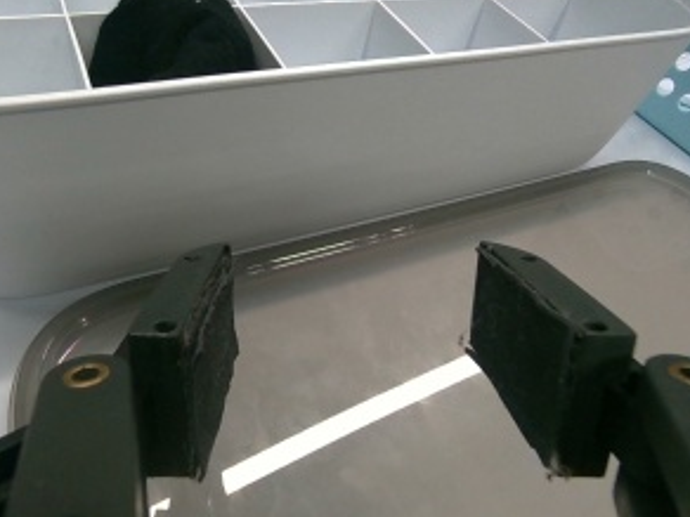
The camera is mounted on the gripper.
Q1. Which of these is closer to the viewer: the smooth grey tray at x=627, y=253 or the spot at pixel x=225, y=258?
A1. spot at pixel x=225, y=258

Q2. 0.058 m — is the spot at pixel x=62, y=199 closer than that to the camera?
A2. No.

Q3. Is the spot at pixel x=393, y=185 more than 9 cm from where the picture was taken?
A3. Yes.

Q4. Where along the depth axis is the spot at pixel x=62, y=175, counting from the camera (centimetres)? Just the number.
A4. 11.9

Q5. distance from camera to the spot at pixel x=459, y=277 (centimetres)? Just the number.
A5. 20.1

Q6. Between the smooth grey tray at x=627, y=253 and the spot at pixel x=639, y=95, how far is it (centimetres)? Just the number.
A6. 6.7

